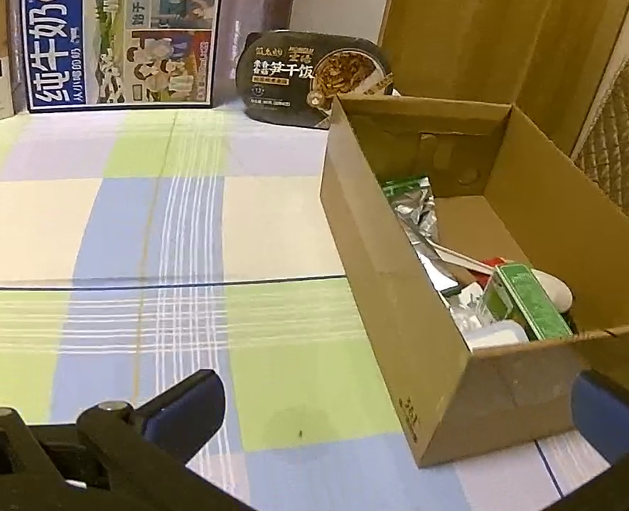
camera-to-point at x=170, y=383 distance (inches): 15.5
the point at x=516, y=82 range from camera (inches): 36.5
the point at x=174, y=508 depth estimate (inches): 2.7
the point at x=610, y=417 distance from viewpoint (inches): 3.9
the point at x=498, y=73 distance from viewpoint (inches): 35.6
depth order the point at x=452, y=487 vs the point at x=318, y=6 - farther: point at x=318, y=6
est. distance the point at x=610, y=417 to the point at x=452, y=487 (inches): 10.9
